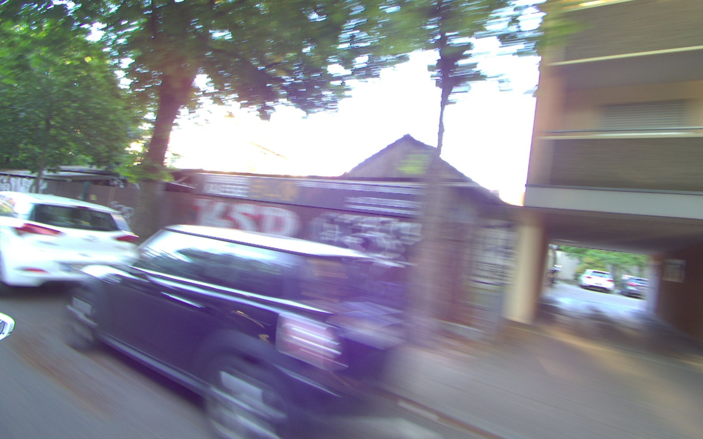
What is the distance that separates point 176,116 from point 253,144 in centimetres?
5904

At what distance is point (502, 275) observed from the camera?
872cm

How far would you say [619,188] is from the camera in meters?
6.86

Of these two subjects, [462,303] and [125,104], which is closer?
[462,303]

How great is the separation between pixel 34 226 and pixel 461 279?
6364mm

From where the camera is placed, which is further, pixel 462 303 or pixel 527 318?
pixel 527 318

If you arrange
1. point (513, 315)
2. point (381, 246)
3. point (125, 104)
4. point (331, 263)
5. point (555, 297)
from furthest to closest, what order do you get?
1. point (555, 297)
2. point (125, 104)
3. point (513, 315)
4. point (381, 246)
5. point (331, 263)

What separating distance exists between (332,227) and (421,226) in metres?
2.61

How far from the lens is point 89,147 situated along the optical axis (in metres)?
14.2

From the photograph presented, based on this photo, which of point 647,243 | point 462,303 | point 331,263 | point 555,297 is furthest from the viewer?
point 555,297

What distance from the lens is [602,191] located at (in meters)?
7.01

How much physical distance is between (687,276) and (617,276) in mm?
22870

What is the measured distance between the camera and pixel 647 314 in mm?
15089

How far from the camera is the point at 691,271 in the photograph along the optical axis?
10243mm

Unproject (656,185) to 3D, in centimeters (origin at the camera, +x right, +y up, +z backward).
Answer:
(575, 80, -685)

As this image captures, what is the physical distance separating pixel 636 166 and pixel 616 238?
569 cm

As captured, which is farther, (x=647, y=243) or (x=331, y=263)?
(x=647, y=243)

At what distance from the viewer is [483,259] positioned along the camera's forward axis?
8951mm

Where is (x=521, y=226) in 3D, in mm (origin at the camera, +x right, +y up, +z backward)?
(3933, 59, -8434)

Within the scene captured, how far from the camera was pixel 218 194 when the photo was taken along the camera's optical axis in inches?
376

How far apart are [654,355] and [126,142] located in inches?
723

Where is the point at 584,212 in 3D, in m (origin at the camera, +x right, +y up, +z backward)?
(4.90, 0.34, -7.65)

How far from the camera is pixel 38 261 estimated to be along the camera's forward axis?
496 cm
